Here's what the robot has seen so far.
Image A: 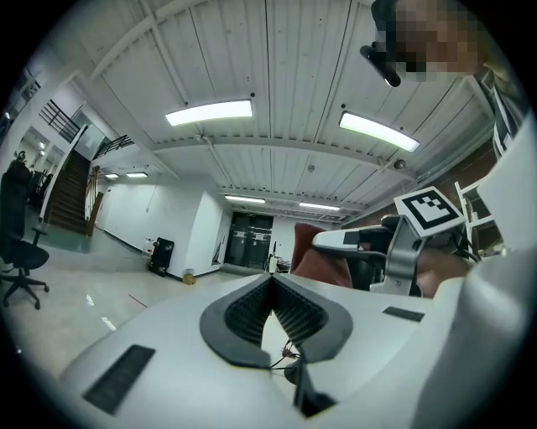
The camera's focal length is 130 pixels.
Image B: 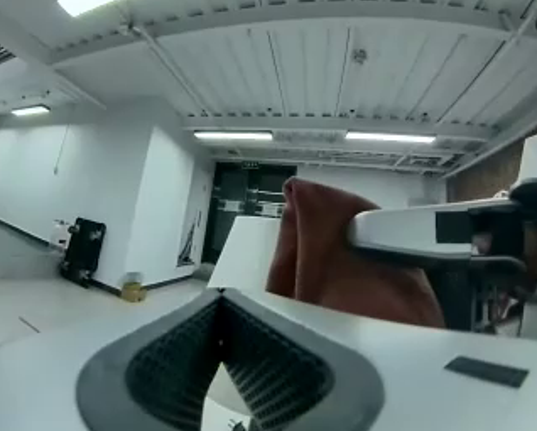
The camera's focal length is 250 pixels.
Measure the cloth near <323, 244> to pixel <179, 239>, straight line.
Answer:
4.51 m
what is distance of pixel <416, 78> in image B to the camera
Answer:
2.46 m
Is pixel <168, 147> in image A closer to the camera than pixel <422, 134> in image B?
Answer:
yep
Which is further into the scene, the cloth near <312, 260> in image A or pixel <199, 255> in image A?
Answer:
pixel <199, 255> in image A
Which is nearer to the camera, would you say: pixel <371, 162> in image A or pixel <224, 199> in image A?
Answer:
pixel <371, 162> in image A
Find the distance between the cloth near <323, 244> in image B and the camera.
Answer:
0.18 m
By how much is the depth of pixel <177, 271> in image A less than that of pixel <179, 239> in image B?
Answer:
1.88 m
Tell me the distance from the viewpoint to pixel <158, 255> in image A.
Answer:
2.46 m
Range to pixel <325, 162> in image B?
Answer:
5.09 m
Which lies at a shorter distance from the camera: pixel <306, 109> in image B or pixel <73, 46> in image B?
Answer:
pixel <73, 46> in image B
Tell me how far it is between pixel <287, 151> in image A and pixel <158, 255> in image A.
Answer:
3.84 m
